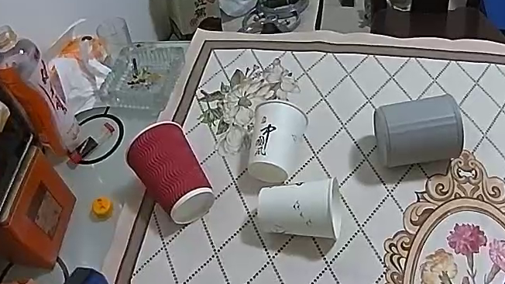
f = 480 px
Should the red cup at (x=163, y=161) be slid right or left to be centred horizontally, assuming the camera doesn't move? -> Right.
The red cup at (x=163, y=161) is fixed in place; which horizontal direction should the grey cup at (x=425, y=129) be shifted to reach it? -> Left.
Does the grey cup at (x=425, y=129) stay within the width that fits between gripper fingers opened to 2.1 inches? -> No.
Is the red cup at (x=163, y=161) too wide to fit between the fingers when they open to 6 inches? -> No.
